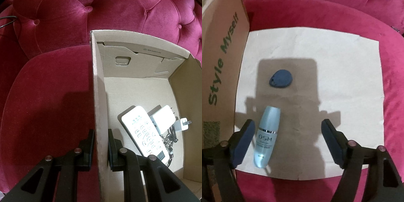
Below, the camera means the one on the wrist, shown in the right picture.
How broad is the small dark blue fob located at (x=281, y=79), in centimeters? Just about 3.3 cm.
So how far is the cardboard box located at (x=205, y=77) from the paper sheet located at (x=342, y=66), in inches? roughly 7.5 in
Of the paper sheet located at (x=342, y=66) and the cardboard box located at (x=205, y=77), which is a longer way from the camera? The paper sheet, it's more distant.
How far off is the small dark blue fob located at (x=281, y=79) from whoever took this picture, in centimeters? Estimated at 16.3 cm.
